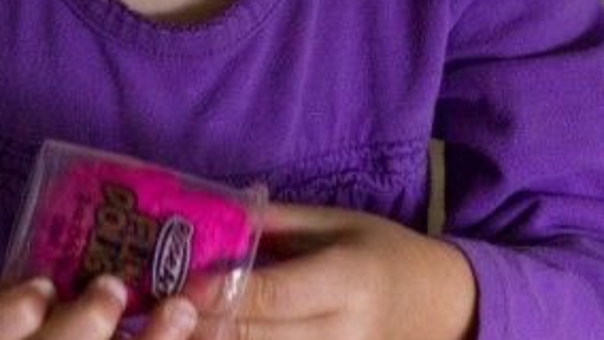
From where this photo was taken, how far away is the plastic playdough container seen at column 137, row 232?
Around 84.6 centimetres
Please tell me how long the plastic playdough container seen at column 137, row 232 is.
Around 7.1 centimetres
